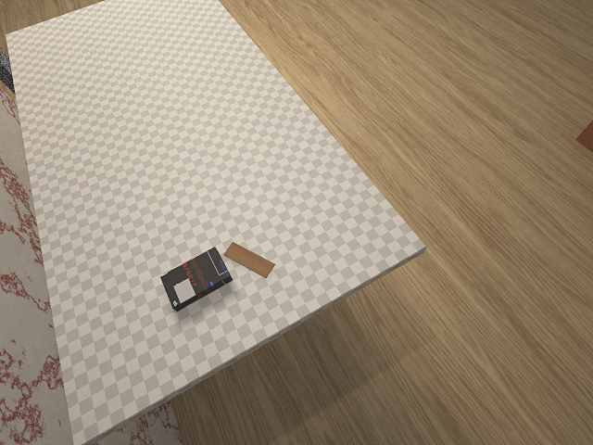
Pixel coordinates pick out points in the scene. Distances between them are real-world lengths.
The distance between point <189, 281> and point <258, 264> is 5.1 inches.
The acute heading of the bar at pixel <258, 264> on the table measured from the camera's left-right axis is 30 deg.
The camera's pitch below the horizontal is 60 deg.
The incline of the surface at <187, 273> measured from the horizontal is 0 deg.
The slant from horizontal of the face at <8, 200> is 90 deg.
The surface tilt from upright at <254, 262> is 90 deg.
